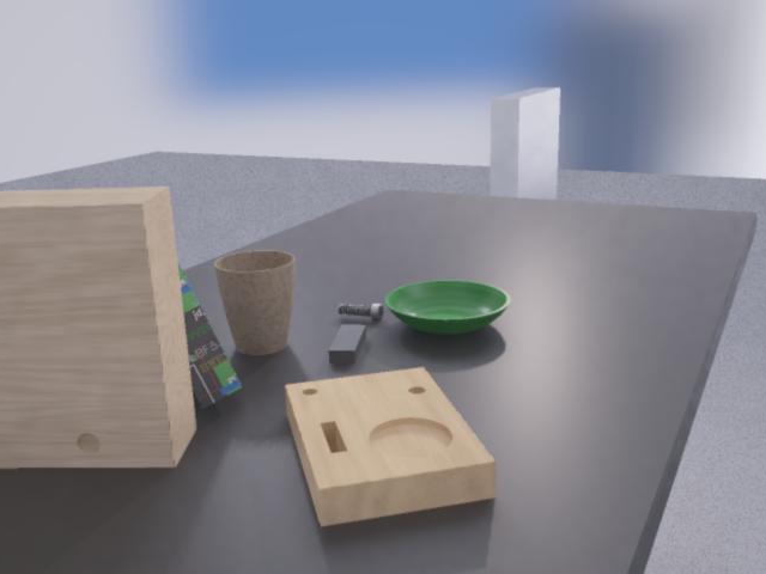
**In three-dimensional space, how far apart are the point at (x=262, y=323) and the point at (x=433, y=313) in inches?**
6.7 inches

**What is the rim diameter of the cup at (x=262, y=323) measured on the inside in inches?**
2.5 inches

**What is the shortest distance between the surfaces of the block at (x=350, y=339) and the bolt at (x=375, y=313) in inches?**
1.4 inches

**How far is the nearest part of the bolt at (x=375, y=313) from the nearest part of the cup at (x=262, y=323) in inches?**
2.5 inches

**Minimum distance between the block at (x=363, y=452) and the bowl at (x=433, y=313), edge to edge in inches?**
3.8 inches

